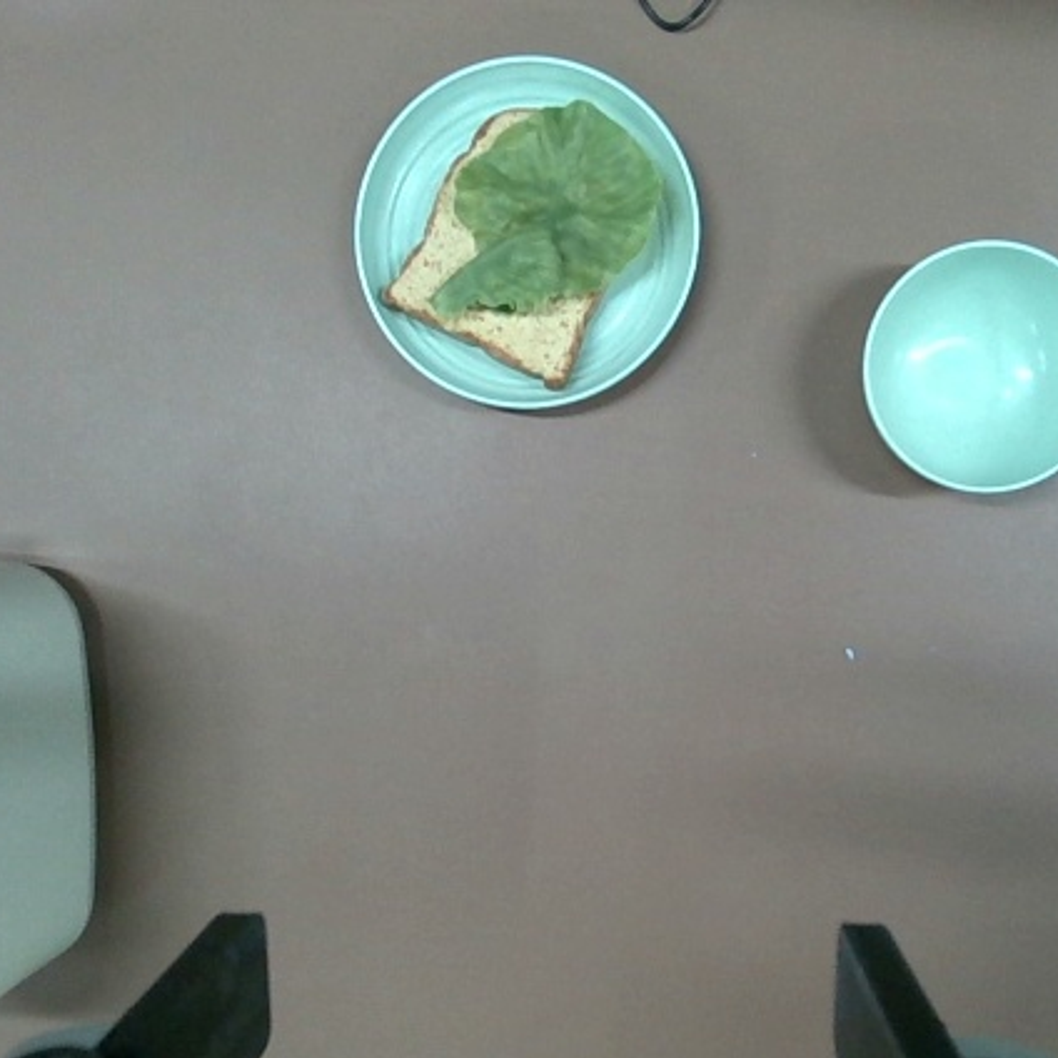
What's the biggest dimension of the lettuce leaf located at <560, 200>, in meters? Number only.
0.145
Does the lettuce leaf located at <560, 200> fit in 0.2 m of space side to side? Yes or no?
Yes.
I'm curious how wide the pale green plate located at <642, 305> is. Give it in meters. Number only.
0.200
